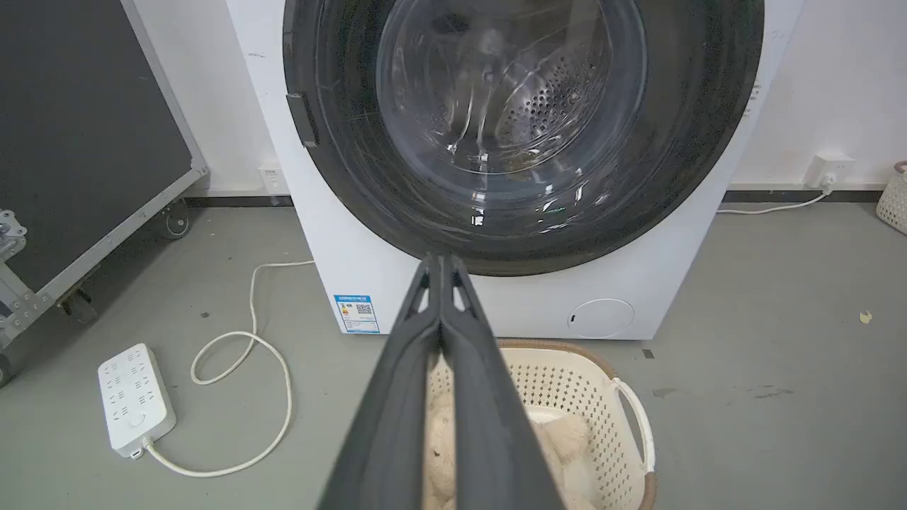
Determine whether the power strip located at column 139, row 415 is narrower than 180 mm. Write 1 for yes and 0 for no.

1

Estimate how far from the lens the power strip located at column 139, row 415 is. Answer in a sentence.

The range from the camera to the power strip located at column 139, row 415 is 591 mm.

